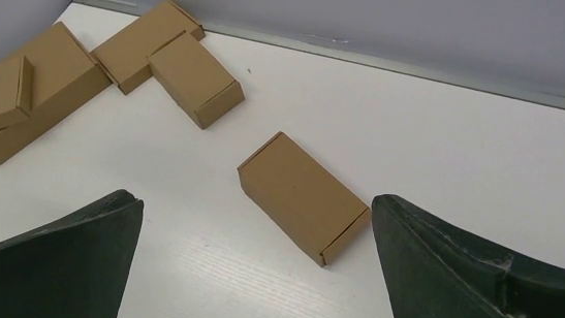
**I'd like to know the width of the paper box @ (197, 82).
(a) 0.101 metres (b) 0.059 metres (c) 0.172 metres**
a

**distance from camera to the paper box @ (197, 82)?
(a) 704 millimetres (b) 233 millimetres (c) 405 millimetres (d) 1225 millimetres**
a

